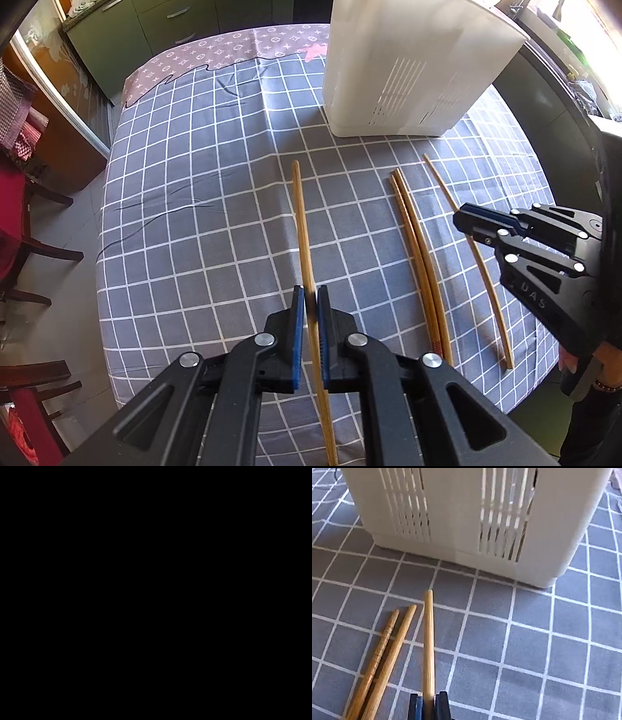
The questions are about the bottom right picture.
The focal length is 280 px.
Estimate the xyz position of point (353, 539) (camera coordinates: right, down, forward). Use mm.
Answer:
(-86, -44, 202)

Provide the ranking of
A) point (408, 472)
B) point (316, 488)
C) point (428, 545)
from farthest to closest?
1. point (316, 488)
2. point (428, 545)
3. point (408, 472)

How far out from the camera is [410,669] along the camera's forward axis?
150 mm

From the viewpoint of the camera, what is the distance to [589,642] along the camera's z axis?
0.16m

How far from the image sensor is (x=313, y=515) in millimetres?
220

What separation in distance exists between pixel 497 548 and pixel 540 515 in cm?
3.6

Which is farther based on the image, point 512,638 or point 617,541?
point 617,541

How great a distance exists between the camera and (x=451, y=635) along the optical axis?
161mm

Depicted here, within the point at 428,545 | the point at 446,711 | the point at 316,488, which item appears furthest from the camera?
the point at 316,488

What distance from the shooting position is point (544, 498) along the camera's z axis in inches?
4.67

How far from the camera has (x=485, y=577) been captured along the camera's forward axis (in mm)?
184

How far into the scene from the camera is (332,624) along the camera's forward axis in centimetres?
16.3

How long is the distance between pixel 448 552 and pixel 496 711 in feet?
0.33

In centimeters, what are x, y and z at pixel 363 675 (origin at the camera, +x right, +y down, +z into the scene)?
(-5.9, 4.6, 14.7)

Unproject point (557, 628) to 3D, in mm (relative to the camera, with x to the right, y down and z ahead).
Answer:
(56, 19, 166)

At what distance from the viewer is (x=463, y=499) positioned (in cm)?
13.4

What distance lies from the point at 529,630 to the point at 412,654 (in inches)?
2.77

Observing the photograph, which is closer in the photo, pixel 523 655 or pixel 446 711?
pixel 446 711

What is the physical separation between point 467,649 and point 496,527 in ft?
0.23

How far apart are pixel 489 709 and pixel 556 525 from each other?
0.10 meters

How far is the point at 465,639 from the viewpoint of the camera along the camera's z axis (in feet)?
0.53

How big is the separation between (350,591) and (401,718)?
0.09 metres

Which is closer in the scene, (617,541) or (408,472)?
(408,472)
